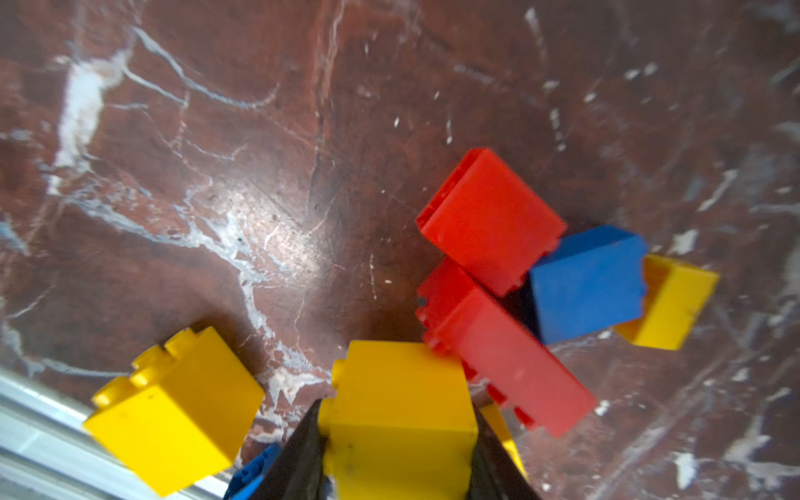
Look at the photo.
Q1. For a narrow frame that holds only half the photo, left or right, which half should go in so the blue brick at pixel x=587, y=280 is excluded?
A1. left

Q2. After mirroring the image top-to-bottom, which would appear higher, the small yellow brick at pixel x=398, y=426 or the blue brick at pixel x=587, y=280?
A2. the small yellow brick

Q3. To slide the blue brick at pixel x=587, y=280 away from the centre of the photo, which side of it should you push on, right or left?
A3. left

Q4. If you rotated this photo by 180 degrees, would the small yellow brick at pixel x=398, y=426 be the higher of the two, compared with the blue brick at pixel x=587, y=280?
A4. yes

